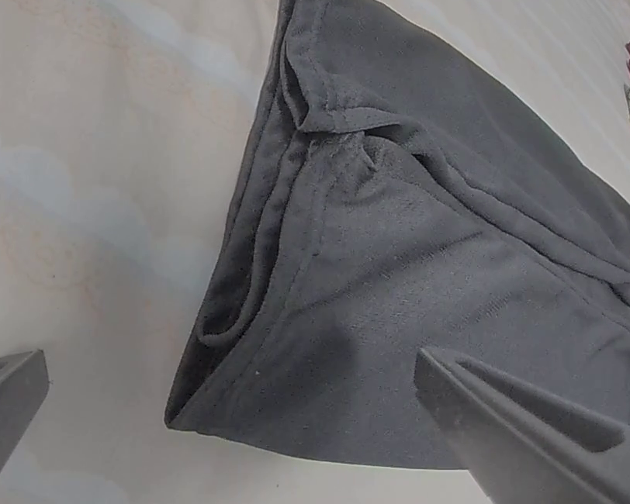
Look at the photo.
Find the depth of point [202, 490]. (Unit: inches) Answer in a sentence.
The z-distance from the camera to point [202, 490] is 4.6 inches.
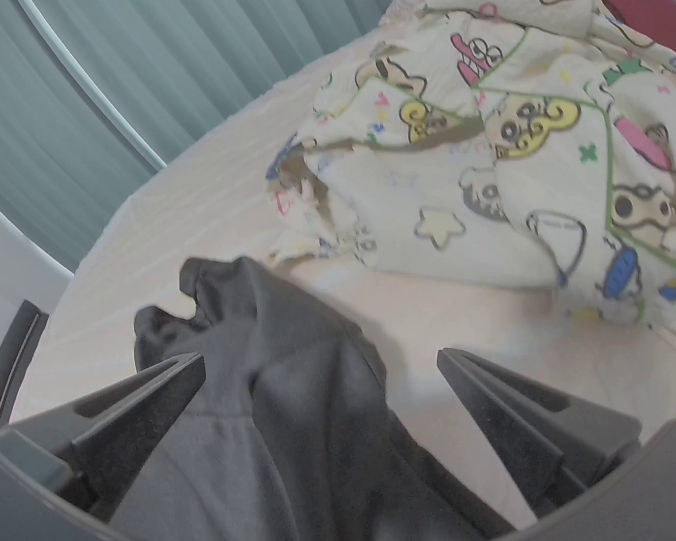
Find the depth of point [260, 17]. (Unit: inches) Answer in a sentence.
The z-distance from the camera to point [260, 17] is 29.9 inches.
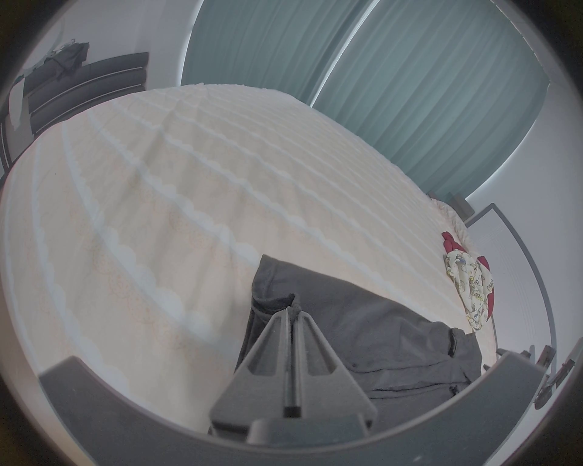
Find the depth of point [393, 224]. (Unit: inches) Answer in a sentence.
The z-distance from the camera to point [393, 224] is 13.4 inches.
